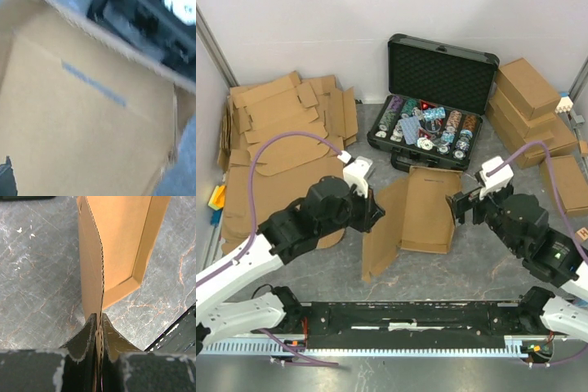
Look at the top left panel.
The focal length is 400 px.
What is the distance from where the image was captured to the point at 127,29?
1.646 feet

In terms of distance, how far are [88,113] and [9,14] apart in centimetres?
8.1

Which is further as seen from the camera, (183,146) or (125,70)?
(183,146)

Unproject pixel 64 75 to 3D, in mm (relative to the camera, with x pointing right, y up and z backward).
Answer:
(-21, 14, -269)

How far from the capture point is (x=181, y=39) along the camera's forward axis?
0.42 meters

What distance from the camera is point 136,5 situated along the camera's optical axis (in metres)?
0.46

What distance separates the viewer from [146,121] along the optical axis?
0.24m

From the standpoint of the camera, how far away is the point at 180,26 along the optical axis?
0.43m

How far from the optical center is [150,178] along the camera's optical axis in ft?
0.83

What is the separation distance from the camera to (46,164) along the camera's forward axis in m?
0.30

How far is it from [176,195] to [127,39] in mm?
190

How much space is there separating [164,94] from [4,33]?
4.55 inches

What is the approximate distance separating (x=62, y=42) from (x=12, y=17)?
36 millimetres

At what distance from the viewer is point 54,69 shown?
0.27 m

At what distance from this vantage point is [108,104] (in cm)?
25.7

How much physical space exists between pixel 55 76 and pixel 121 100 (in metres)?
0.05

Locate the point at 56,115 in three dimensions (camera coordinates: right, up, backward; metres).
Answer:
(-0.028, -0.012, -0.280)

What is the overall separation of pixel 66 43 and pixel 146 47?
231mm

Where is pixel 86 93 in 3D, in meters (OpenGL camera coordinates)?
(-0.007, 0.003, -0.263)
